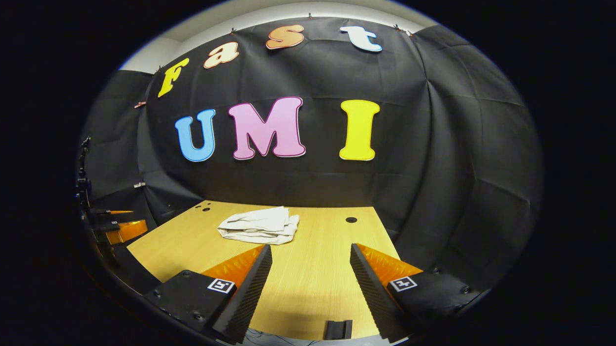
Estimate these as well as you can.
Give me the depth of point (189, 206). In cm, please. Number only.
91.8
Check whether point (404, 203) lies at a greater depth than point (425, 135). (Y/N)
Y
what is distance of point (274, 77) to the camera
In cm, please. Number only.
60.9
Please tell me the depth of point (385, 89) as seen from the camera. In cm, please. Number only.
57.3
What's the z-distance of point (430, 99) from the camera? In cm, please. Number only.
53.9
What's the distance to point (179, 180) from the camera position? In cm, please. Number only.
85.3
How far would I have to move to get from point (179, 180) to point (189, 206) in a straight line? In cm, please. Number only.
23.7
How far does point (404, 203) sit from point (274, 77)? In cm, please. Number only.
96.6
